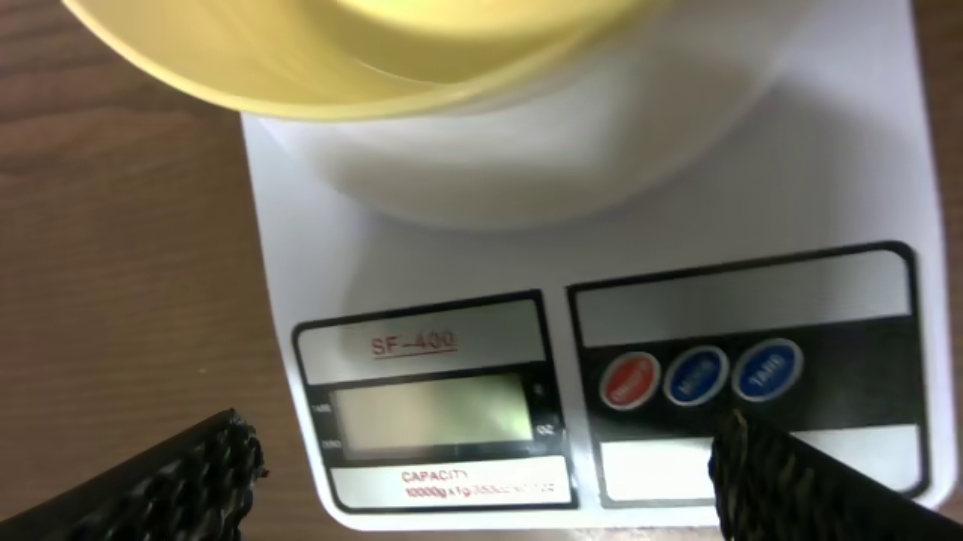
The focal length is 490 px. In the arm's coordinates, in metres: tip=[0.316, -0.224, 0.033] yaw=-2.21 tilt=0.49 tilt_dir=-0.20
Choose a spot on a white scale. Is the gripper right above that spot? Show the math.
White scale: at (519, 359)
Where the gripper would land: (503, 408)
Gap right in the image ≈ 0.004 m
Gap up in the image ≈ 0.013 m
Image right, in the arm's axes = (cos(yaw), sin(yaw)) = (cos(-2.21), sin(-2.21)) = (-0.597, -0.803)
Image up, in the arm's axes = (-sin(yaw), cos(yaw)) = (0.803, -0.597)
Move = gap right × image right + gap up × image up = 0.004 × (-0.597, -0.803) + 0.013 × (0.803, -0.597) = (0.008, -0.011) m
Target = tip + move = (0.316, -0.224) + (0.008, -0.011) = (0.324, -0.235) m
Distance to move = √(0.008² + (-0.011)²) = 0.014 m
Lined up (within 0.02 m)? 0.014 < 0.02, so yes
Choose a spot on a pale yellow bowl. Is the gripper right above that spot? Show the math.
Pale yellow bowl: at (295, 59)
Where the gripper would land: (503, 408)
Gap right in the image ≈ -0.031 m
Gap up in the image ≈ 0.072 m
Image right, in the arm's axes = (cos(yaw), sin(yaw)) = (cos(-2.21), sin(-2.21)) = (-0.597, -0.803)
Image up, in the arm's axes = (-sin(yaw), cos(yaw)) = (0.803, -0.597)
Move = gap right × image right + gap up × image up = -0.031 × (-0.597, -0.803) + 0.072 × (0.803, -0.597) = (0.076, -0.018) m
Target = tip + move = (0.316, -0.224) + (0.076, -0.018) = (0.392, -0.242) m
Distance to move = √(0.076² + (-0.018)²) = 0.078 m
Lined up (within 0.02 m)? 0.078 ≥ 0.02, so no
